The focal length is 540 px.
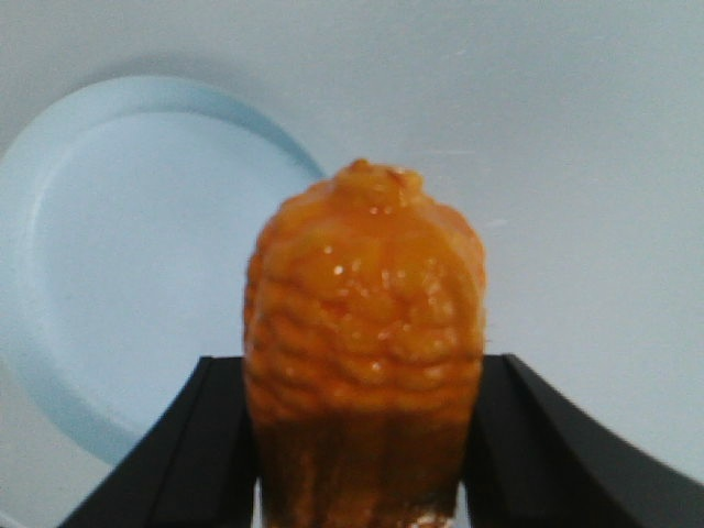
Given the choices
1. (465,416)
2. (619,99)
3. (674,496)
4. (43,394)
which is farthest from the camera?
(43,394)

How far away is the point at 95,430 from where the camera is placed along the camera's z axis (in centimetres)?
26.2

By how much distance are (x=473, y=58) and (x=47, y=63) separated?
18.8 centimetres

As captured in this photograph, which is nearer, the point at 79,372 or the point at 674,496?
the point at 674,496

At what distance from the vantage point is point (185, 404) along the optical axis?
9.4 cm

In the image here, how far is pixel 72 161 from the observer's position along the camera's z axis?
0.245 meters

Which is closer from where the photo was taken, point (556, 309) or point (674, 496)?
point (674, 496)

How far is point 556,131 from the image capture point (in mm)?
215

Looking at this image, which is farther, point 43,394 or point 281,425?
point 43,394

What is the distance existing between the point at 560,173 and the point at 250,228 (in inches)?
5.17

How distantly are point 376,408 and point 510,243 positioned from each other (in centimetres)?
15.7

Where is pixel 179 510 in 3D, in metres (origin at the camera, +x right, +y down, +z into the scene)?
(-0.022, 0.035, 0.073)

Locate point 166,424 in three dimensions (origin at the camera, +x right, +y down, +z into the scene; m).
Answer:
(-0.030, 0.028, 0.089)

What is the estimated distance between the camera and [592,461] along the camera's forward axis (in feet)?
0.252

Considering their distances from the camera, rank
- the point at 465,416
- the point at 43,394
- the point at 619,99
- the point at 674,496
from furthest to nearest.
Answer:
1. the point at 43,394
2. the point at 619,99
3. the point at 465,416
4. the point at 674,496

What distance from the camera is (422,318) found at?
3.21 inches

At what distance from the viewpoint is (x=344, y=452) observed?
3.33 inches

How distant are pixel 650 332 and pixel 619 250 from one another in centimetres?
3.6

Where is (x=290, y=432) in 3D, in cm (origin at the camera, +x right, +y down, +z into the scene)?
(-0.9, 2.9, 8.6)

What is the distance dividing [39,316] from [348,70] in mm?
186

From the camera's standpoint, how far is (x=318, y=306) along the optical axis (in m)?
0.080

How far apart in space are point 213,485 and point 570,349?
186 millimetres

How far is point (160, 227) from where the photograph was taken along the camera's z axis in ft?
0.808
